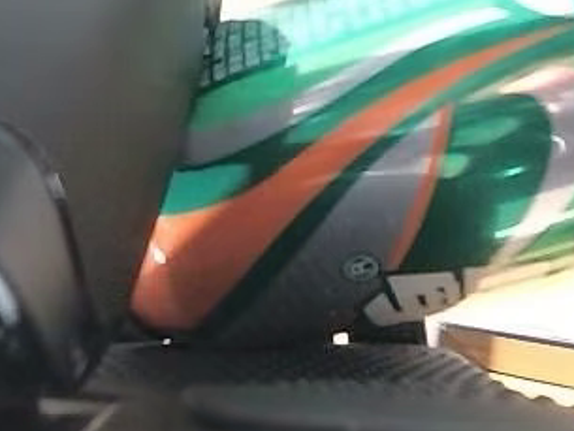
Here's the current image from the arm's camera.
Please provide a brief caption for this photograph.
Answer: Close-up of a shiny printed item
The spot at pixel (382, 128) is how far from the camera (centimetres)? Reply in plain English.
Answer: As far as I can tell, the spot at pixel (382, 128) is 7.7cm from the camera.
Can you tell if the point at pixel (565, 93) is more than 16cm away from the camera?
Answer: no
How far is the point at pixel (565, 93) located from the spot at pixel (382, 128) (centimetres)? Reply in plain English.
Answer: distance from the point at pixel (565, 93) to the spot at pixel (382, 128) is roughly 2.3cm
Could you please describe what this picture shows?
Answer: The picture is a close-up of a shiny green item with orange and grey curved bands and a registered trademark symbol, with dark gripper parts along the left and bottom edges.
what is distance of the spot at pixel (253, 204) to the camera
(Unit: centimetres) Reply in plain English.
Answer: Seen from the camera, the spot at pixel (253, 204) lies at a depth of 7.9cm.
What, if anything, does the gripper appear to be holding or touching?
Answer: A glossy green, orange and grey item
